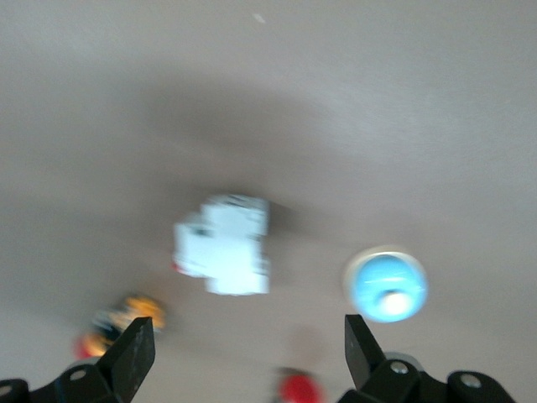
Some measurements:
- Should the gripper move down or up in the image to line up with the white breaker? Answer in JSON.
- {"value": "up"}
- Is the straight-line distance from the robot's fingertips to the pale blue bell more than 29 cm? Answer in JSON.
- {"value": false}
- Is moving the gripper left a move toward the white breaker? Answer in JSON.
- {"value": true}
